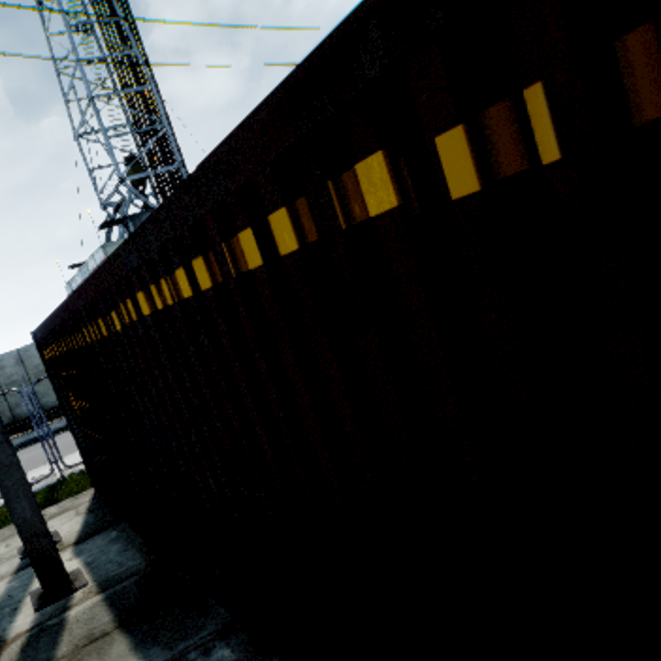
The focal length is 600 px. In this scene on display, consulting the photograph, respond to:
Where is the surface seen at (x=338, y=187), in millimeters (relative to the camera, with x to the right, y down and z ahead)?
(7, -447, 1996)

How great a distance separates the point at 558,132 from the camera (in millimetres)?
1349

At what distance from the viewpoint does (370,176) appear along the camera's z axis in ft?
6.02

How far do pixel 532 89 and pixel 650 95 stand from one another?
23cm

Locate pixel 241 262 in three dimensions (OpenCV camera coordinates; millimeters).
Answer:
(-415, -294, 2710)

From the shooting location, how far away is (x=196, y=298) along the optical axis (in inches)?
128

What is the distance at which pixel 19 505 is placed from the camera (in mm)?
5913

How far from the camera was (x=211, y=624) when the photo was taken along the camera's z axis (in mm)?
4612

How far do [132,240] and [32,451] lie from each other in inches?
724

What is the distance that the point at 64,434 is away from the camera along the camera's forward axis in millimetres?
20682

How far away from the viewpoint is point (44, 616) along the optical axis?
5615 millimetres

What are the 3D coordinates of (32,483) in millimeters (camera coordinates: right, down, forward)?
(-6323, 3233, 11760)

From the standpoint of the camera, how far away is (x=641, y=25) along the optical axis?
1.19m

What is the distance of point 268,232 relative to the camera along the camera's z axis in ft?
8.01
